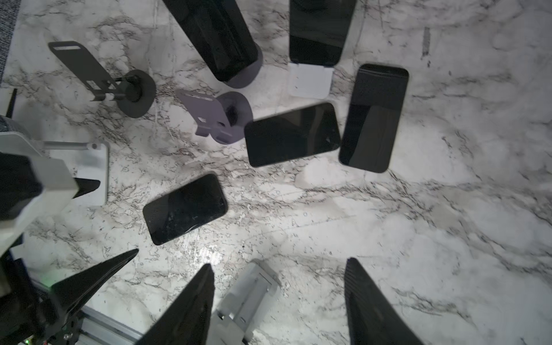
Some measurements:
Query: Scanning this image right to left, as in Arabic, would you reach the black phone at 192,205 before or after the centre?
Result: After.
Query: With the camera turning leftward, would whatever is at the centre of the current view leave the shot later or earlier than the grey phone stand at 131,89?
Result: Earlier.
